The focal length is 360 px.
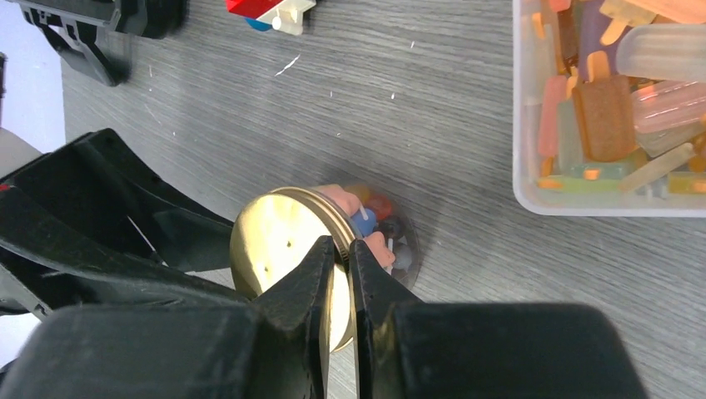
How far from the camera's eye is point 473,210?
0.18 metres

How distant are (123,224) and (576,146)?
23.0 centimetres

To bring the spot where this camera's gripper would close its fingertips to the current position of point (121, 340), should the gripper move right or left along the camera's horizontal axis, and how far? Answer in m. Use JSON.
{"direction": "left", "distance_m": 0.018}

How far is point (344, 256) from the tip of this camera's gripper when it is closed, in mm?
4

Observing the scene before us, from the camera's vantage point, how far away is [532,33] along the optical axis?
0.374ft

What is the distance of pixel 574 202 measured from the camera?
0.11 metres

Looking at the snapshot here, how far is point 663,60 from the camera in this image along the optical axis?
107mm

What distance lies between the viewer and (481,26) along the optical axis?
0.16 metres

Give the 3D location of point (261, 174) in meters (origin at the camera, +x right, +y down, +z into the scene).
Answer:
(-0.065, -0.022, 0.270)

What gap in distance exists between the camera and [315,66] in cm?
22.2

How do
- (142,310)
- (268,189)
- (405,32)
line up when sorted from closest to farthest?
(142,310)
(405,32)
(268,189)

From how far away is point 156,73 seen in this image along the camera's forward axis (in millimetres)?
336

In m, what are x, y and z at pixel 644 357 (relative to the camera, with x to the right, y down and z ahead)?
(0.121, 0.063, 0.146)

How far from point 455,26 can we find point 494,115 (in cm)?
4.7

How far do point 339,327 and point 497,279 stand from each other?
3.23 inches

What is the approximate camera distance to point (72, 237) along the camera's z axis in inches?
6.29

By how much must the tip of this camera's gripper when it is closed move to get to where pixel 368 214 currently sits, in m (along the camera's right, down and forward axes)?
(0.013, -0.013, 0.033)

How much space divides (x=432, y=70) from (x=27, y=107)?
61.9cm

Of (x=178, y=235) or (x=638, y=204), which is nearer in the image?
(x=638, y=204)

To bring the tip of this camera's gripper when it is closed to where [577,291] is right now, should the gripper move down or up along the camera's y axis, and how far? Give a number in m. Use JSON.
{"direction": "down", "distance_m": 0.020}

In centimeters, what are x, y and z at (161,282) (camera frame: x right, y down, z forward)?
(-8.8, 3.6, 16.7)

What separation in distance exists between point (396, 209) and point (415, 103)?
0.06 meters

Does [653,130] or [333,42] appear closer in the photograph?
[653,130]

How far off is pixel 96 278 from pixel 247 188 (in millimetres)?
137

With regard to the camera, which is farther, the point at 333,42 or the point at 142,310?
the point at 333,42

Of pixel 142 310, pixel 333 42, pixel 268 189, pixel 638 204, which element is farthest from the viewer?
pixel 268 189

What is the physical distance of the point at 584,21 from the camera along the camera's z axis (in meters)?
0.12
